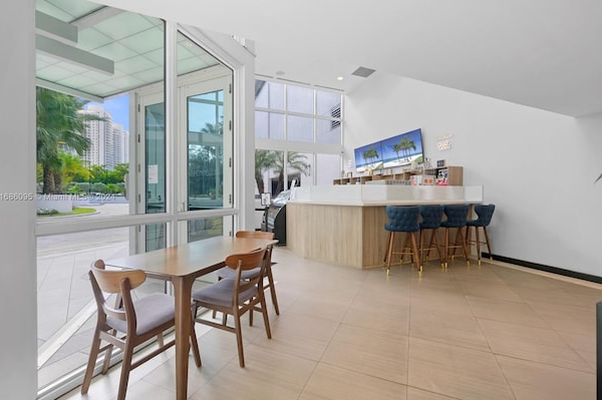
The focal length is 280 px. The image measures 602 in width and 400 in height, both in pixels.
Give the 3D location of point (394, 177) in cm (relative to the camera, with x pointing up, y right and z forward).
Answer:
(61, 258, 755)

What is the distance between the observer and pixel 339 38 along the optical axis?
6.66 ft

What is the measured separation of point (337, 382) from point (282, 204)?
198 inches

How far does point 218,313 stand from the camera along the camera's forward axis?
9.85 feet

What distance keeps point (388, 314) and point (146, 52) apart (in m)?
3.59

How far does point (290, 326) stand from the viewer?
2.66 metres

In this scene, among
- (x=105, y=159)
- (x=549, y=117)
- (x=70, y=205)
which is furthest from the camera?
(x=549, y=117)

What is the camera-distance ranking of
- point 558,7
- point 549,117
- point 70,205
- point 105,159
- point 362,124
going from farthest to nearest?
point 362,124 > point 549,117 > point 105,159 > point 70,205 > point 558,7

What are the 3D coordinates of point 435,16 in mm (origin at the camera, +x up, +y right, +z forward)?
(1143, 842, 1694)

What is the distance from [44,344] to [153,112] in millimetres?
2075

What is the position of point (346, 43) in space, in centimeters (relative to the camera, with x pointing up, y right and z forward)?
(120, 35, 210)

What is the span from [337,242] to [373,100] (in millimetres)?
5808

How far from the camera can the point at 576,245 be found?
406 cm

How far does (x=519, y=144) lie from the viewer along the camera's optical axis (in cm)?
481

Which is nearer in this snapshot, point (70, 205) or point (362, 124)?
point (70, 205)

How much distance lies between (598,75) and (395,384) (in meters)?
3.30

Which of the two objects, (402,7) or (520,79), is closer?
(402,7)

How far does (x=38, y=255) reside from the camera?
1.72m

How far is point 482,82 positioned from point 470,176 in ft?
11.4

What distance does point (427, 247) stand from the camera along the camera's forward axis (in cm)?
524

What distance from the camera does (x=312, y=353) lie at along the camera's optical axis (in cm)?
220

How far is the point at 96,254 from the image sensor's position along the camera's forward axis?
2.29m
